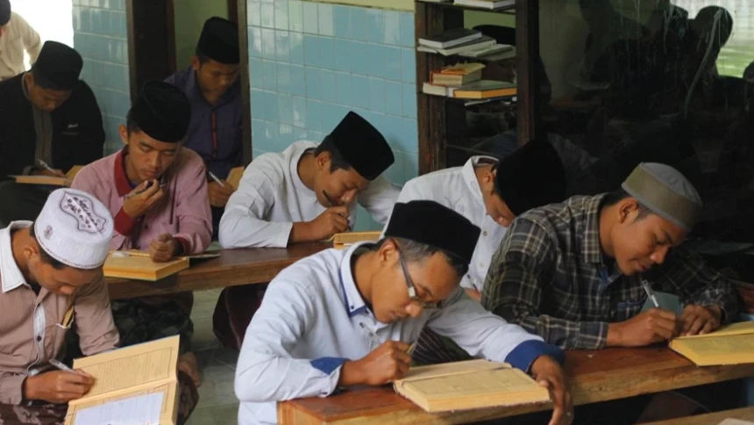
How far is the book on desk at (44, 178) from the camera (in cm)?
598.4
